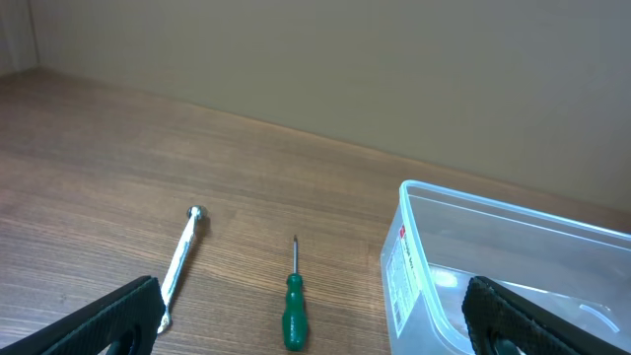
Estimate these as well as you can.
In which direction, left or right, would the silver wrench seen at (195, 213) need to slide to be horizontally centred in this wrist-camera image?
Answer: right
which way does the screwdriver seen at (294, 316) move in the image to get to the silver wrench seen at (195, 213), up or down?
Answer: up
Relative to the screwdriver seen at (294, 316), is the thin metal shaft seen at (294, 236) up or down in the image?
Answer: up
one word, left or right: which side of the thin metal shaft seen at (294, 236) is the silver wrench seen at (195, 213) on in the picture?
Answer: left
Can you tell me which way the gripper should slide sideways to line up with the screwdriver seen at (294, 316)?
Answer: left
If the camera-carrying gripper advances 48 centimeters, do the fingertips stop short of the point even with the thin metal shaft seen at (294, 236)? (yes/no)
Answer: no
